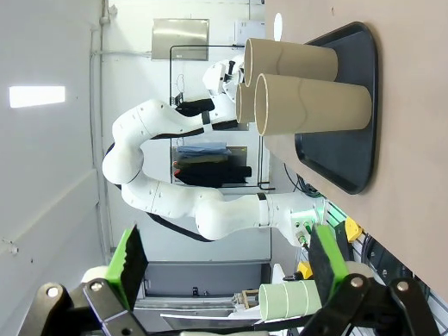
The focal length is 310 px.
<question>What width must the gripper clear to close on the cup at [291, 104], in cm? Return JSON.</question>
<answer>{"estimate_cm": 7.2}</answer>
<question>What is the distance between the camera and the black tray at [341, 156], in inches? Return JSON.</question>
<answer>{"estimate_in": 20.0}</answer>
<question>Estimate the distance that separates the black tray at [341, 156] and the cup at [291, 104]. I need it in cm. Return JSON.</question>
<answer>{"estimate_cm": 18.0}</answer>
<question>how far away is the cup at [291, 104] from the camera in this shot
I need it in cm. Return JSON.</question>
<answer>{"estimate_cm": 38.9}</answer>
